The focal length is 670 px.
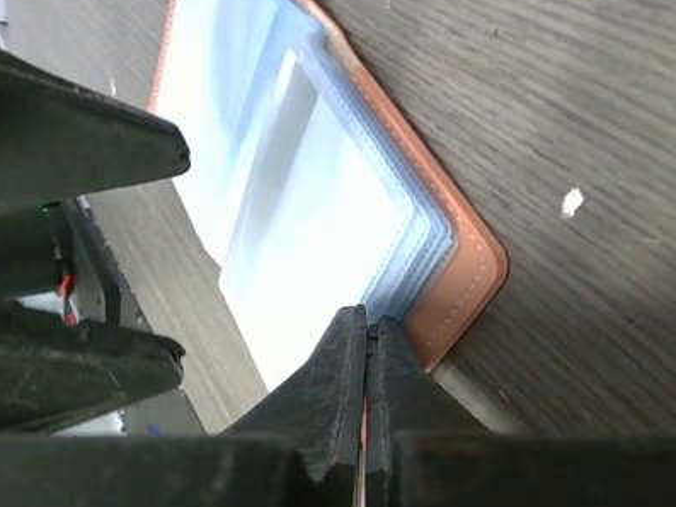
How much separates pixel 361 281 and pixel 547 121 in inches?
2.30

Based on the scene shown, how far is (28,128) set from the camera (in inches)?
7.19

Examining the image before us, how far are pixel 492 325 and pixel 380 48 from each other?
0.07 meters

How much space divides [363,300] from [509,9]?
0.228 feet

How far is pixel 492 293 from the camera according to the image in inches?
4.94

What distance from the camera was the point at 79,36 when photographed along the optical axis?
1.217 feet

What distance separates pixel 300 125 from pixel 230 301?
0.247ft

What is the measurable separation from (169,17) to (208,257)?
8.7 centimetres

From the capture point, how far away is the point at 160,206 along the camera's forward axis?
29.6 cm

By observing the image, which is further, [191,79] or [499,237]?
[191,79]

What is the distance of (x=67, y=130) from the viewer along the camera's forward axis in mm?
185

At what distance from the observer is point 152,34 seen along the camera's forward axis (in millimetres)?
270

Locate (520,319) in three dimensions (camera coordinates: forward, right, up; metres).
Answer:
(0.122, 0.034, -0.012)

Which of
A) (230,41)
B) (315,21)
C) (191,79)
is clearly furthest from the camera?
(191,79)

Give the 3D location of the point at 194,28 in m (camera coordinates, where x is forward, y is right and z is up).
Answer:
(0.212, -0.045, 0.071)

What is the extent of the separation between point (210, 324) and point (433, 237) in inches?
6.16

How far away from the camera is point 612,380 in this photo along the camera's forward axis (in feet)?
0.35

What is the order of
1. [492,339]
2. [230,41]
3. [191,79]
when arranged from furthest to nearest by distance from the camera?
[191,79], [230,41], [492,339]

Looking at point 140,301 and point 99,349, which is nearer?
point 99,349

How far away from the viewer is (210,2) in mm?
199

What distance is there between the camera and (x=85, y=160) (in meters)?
0.19

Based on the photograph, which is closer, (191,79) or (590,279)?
(590,279)

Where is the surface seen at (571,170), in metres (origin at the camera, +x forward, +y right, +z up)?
(0.106, 0.038, 0.013)
